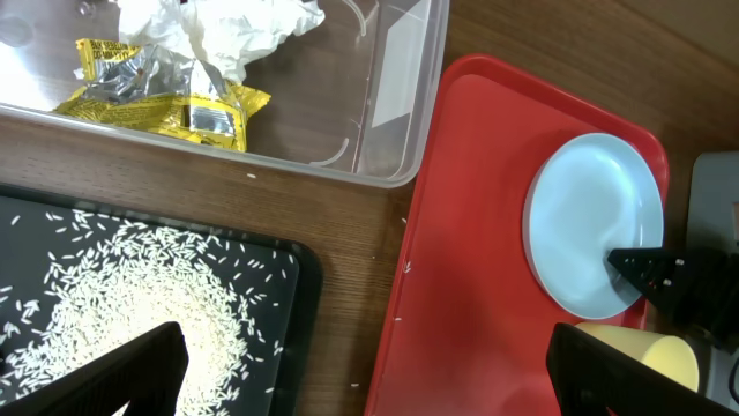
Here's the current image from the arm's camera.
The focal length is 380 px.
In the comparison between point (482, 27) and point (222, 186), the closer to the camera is point (222, 186).
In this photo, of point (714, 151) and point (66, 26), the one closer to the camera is point (66, 26).
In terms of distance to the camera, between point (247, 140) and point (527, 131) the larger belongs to point (527, 131).
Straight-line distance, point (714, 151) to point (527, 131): 297 mm.
